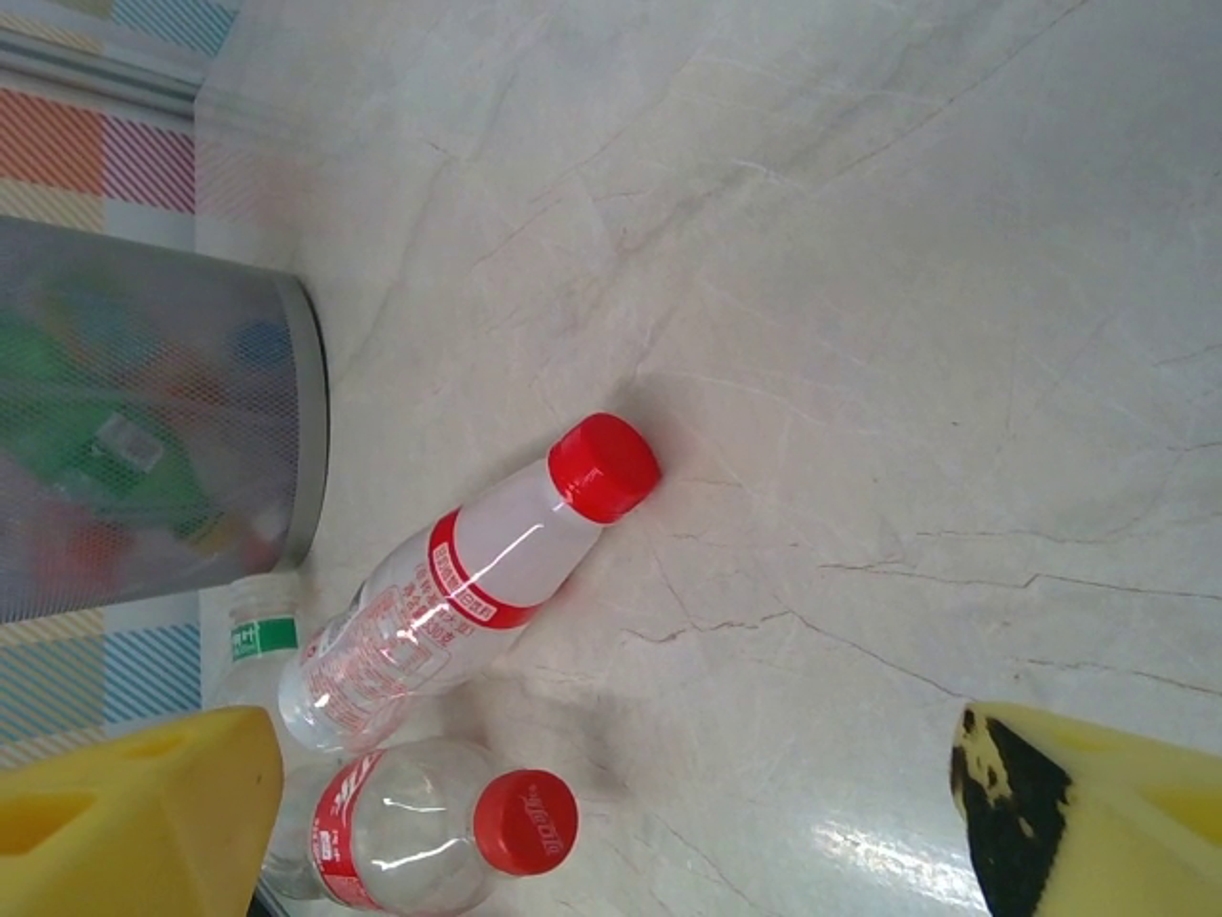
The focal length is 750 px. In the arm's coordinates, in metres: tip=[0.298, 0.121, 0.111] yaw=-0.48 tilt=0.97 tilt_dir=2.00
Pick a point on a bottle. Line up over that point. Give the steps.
Bottle: pixel (455, 593)
Spot straight below the gripper: (973, 644)
Offset right in the image ≈ -0.150 m
Offset up in the image ≈ 0.004 m
Image right, in the arm's axes = (cos(yaw), sin(yaw)) = (cos(-0.48), sin(-0.48)) = (0.887, -0.462)
Image up, in the arm's axes = (-sin(yaw), cos(yaw)) = (0.462, 0.887)
Move = offset right × image right + offset up × image up = -0.150 × (0.887, -0.462) + 0.004 × (0.462, 0.887) = (-0.131, 0.073) m
New position = tip + move = (0.298, 0.121) + (-0.131, 0.073) = (0.167, 0.194) m
Distance to move = √((-0.131)² + 0.073²) = 0.150 m
Lined up before the move (within 0.02 m)? 0.150 ≥ 0.02, so no
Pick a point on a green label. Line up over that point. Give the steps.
Green label: pixel (256, 639)
Spot straight below the gripper: (973, 644)
Offset right in the image ≈ -0.401 m
Offset up in the image ≈ -0.041 m
Image right, in the arm's axes = (cos(yaw), sin(yaw)) = (cos(-0.48), sin(-0.48)) = (0.887, -0.462)
Image up, in the arm's axes = (-sin(yaw), cos(yaw)) = (0.462, 0.887)
Move = offset right × image right + offset up × image up = -0.401 × (0.887, -0.462) + (-0.041) × (0.462, 0.887) = (-0.375, 0.149) m
New position = tip + move = (0.298, 0.121) + (-0.375, 0.149) = (-0.077, 0.270) m
Distance to move = √((-0.375)² + 0.149²) = 0.404 m
Lined up before the move (within 0.02 m)? 0.404 ≥ 0.02, so no
